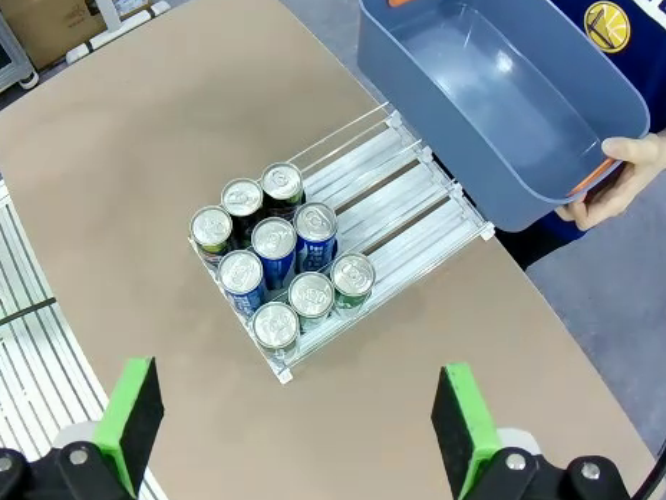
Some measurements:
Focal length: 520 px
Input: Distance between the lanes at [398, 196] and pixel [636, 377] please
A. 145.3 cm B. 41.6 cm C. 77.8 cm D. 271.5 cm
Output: A
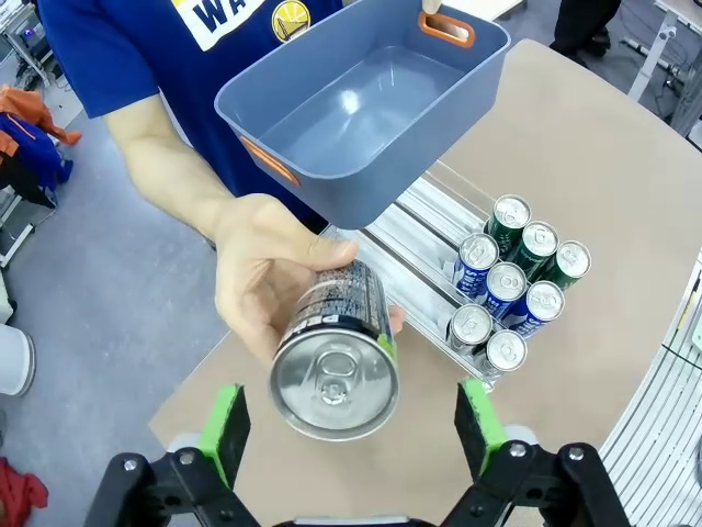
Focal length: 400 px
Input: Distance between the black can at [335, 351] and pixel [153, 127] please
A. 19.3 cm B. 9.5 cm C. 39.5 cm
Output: C
